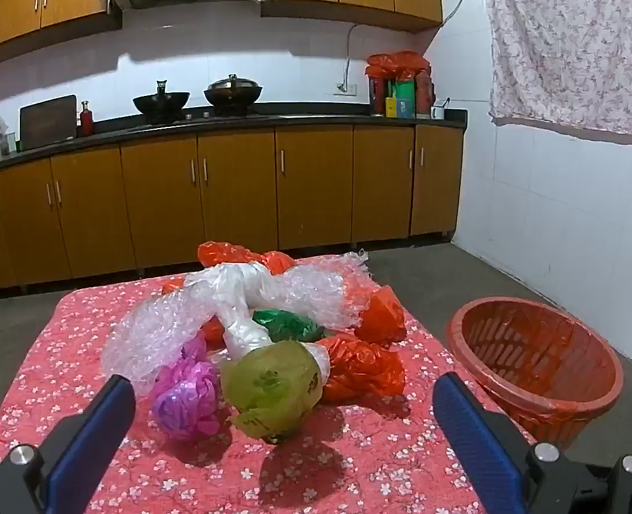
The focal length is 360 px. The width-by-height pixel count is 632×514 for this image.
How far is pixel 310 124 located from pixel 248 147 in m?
0.338

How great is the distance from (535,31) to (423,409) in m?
1.833

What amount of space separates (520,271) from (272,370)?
6.168ft

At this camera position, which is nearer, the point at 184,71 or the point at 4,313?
the point at 4,313

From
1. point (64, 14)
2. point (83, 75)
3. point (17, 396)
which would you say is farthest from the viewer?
point (83, 75)

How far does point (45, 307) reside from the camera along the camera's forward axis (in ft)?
4.672

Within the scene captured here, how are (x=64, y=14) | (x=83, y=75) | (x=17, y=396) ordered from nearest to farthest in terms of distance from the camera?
(x=17, y=396) → (x=64, y=14) → (x=83, y=75)

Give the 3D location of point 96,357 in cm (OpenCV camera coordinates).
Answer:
(-27.9, 12.6, 38.3)

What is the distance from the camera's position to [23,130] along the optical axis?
1.591 metres

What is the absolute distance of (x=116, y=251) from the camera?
1.626 m

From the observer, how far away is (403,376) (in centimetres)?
31.4

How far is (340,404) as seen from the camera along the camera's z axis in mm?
336

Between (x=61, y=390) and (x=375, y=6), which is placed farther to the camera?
(x=375, y=6)

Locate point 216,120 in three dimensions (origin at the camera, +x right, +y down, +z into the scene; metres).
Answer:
(-0.467, -0.665, 1.602)

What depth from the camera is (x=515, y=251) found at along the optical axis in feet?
5.736

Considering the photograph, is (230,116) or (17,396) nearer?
(17,396)

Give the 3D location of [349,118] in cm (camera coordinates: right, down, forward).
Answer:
(18.6, -72.3, 178.5)

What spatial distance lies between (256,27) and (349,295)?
220.7cm

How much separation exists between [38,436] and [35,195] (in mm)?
1660

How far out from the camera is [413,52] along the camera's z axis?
218.9cm

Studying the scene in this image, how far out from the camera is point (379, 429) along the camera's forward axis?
30.3cm

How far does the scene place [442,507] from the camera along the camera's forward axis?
21.8 centimetres

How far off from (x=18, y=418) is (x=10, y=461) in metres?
0.359
